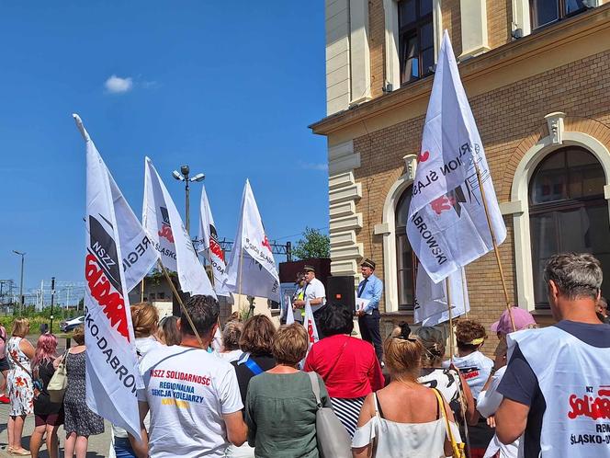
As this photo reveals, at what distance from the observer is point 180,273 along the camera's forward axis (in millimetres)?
6949

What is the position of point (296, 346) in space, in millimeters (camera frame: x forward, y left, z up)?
(3852, 54, -720)

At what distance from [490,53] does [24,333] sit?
8819 mm

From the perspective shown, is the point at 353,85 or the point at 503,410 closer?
the point at 503,410

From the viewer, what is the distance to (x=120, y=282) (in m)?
3.94

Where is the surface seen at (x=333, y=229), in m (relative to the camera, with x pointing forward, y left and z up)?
(15.01, -0.69, -0.01)

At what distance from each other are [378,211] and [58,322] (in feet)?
114

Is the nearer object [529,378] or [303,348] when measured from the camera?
[529,378]

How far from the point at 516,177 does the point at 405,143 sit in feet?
9.77

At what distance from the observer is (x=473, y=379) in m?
4.84

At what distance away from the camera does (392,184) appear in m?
13.4

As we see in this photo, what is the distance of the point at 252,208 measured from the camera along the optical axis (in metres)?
10.7

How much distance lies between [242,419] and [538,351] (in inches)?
68.9

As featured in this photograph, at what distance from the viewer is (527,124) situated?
10.7 metres

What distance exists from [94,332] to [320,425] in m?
1.50

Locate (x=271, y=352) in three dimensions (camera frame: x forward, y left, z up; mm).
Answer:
(4445, 238, -876)

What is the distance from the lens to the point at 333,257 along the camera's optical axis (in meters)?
15.1

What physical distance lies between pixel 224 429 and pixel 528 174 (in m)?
8.54

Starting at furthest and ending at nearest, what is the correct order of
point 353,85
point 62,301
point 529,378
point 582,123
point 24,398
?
point 62,301
point 353,85
point 582,123
point 24,398
point 529,378

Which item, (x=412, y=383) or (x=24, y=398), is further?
(x=24, y=398)

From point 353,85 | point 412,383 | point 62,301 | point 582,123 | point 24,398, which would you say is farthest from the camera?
point 62,301

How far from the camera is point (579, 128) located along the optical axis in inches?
391

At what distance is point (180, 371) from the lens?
3.53 meters
